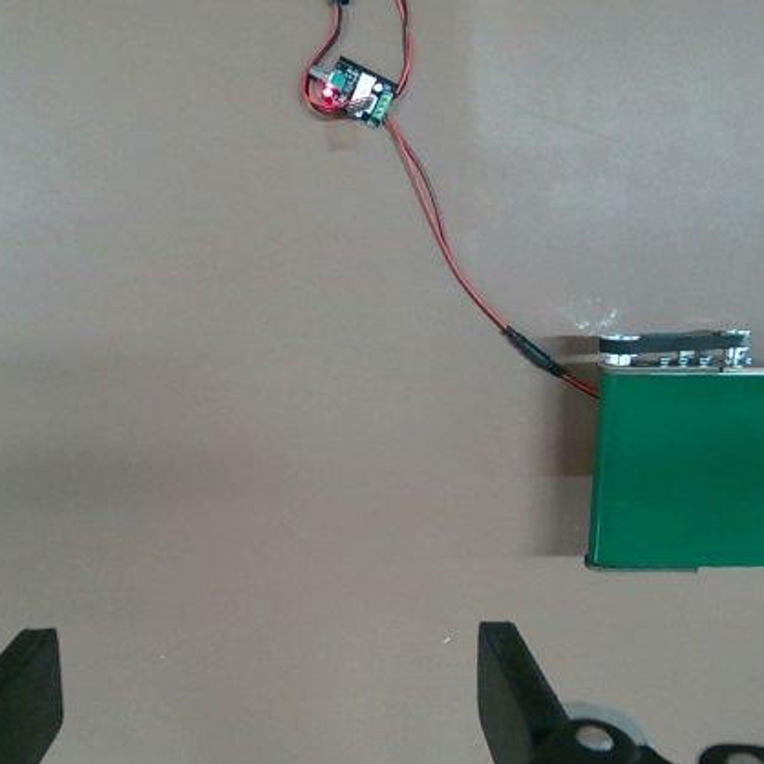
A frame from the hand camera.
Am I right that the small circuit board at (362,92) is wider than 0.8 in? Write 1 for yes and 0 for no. 1
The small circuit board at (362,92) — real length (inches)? At full length, the small circuit board at (362,92) measures close to 2.0 in.
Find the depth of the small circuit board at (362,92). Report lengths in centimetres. The small circuit board at (362,92) has a depth from the camera of 52.6 cm.
